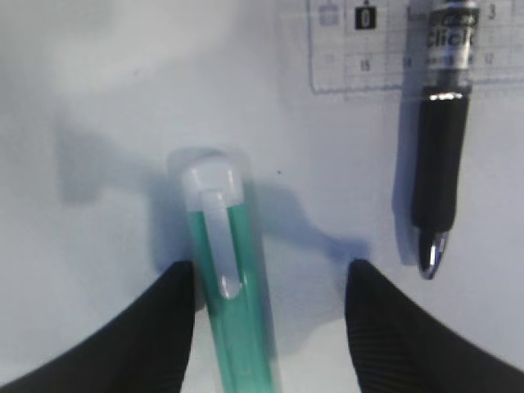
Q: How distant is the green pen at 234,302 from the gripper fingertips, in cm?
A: That's about 1.2 cm.
